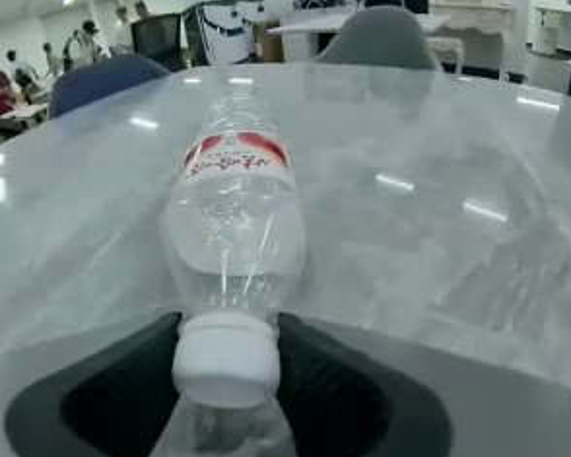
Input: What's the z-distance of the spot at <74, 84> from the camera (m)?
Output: 0.560m.
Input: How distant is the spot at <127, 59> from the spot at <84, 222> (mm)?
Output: 694mm.
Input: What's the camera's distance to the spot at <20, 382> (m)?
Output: 0.111m.
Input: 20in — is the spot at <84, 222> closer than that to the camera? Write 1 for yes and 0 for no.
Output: 1
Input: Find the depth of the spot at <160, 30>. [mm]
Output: 1895mm.
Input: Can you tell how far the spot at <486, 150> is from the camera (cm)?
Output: 23.8cm.
